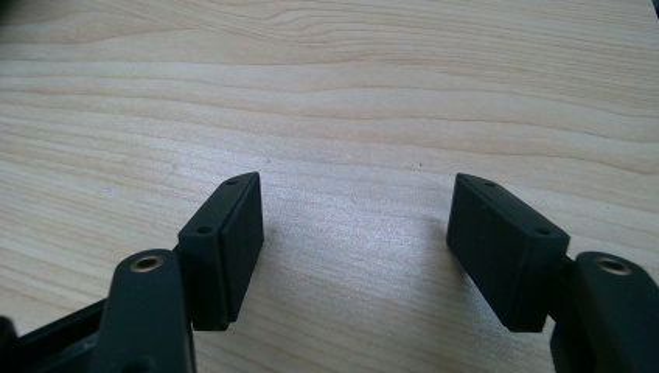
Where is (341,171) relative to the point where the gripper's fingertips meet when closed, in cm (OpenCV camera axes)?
(-0.4, -1.4, 0.7)

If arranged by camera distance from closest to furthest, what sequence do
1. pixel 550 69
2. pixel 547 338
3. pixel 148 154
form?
pixel 547 338
pixel 148 154
pixel 550 69

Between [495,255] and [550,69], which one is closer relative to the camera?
[495,255]

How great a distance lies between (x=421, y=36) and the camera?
0.153m

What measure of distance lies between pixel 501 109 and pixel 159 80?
0.140 meters

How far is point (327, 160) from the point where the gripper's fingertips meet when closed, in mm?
22

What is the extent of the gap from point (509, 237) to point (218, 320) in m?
0.063

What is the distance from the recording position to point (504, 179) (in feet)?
0.387

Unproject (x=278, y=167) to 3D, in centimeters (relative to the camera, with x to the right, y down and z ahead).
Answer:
(-1.7, -0.7, 12.0)

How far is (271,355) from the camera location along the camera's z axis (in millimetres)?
91

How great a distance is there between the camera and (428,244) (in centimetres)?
10.7

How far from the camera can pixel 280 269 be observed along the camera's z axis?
0.337 ft

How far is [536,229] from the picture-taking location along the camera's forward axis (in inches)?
2.61

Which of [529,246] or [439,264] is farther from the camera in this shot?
[439,264]

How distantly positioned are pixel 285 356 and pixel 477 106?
0.114m

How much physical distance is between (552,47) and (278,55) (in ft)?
0.402

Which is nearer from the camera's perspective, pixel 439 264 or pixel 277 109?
pixel 439 264

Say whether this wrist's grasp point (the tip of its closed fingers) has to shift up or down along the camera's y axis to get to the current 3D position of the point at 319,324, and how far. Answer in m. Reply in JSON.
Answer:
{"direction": "down", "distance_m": 0.030}

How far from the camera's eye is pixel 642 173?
0.120 metres

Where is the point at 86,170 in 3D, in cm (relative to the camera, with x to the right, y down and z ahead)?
(-8.6, -0.6, 11.9)

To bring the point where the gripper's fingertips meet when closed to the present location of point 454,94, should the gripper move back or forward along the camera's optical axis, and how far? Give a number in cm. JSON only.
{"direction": "forward", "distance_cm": 2.5}

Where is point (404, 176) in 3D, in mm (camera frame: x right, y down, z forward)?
(27, -4, 118)

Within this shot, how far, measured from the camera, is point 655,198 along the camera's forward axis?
11.5cm

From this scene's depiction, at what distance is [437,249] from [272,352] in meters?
0.057

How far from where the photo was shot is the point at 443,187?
117 millimetres

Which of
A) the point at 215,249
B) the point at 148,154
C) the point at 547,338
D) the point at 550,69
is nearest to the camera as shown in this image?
the point at 215,249

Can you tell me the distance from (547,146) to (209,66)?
0.139 meters
